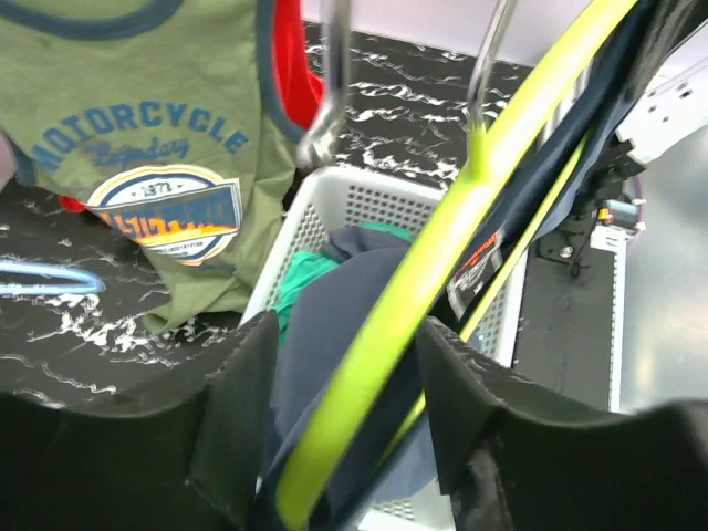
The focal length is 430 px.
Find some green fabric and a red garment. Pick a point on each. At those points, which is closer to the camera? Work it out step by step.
Green fabric: pixel (148, 126), depth ≈ 43.3 cm
Red garment: pixel (299, 85), depth ≈ 48.5 cm
Compare the depths: 43.3 < 48.5
Closer: green fabric
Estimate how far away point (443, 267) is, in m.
0.112
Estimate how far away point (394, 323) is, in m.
0.109
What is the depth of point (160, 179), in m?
0.476
